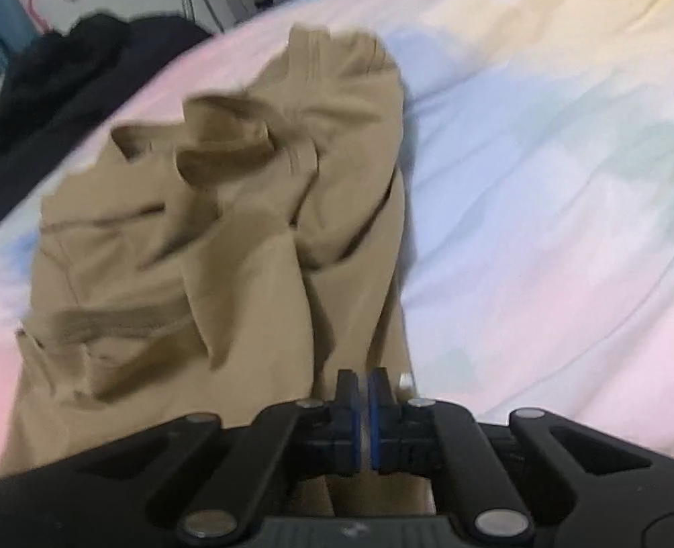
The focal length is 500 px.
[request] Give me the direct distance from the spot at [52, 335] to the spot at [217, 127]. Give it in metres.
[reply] 0.156
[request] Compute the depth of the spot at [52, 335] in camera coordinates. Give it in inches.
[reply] 9.2
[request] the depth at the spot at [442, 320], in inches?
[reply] 8.0
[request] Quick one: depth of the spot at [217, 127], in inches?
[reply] 11.5
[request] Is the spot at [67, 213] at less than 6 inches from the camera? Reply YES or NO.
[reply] NO.
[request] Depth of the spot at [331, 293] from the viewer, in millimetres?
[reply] 221
